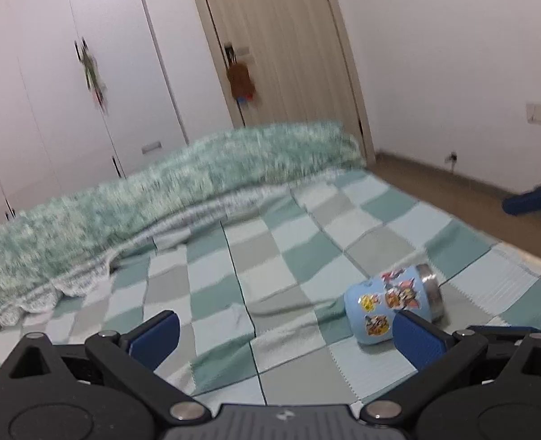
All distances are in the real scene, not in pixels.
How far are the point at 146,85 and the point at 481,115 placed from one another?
1.85 metres

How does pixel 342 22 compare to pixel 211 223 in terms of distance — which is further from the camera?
pixel 342 22

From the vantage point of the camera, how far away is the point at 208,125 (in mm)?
1998

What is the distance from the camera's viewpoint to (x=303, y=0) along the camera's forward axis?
1.88 meters

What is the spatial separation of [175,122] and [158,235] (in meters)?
1.30

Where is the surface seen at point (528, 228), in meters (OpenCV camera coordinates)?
(1.157, 0.029, 1.186)

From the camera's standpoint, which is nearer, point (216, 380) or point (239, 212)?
point (216, 380)

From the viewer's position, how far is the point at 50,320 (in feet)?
2.22

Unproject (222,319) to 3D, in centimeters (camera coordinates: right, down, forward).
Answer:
(-8.0, 16.2, 53.2)

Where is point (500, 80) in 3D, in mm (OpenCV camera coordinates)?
(1009, -634, 1137)

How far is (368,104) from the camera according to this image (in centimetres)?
224.6

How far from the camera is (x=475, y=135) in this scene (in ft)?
4.71

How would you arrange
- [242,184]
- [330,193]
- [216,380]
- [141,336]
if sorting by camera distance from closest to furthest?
[141,336] < [216,380] < [330,193] < [242,184]

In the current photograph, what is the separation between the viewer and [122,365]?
0.249 feet

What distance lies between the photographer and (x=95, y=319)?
2.070 feet

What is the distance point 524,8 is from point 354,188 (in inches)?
43.38

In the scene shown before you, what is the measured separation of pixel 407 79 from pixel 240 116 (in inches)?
41.44

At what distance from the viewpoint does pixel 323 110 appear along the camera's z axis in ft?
7.17

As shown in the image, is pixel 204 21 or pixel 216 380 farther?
pixel 204 21

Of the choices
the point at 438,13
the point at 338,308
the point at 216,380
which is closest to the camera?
the point at 216,380

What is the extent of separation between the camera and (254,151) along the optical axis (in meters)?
0.98

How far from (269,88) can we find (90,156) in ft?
3.94

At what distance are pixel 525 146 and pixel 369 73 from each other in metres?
1.22
